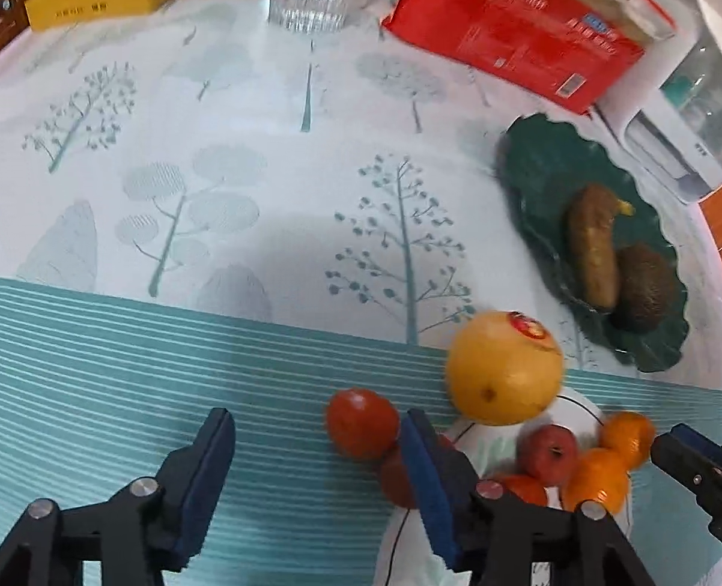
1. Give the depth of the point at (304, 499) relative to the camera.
Somewhere near 138mm.
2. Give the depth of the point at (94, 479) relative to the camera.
Somewhere near 112mm.
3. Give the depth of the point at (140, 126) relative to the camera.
Somewhere near 193mm.
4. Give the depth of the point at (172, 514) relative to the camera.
Somewhere near 61mm.
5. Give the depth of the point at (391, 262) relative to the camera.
Somewhere near 199mm.
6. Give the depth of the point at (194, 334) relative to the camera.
Somewhere near 153mm.
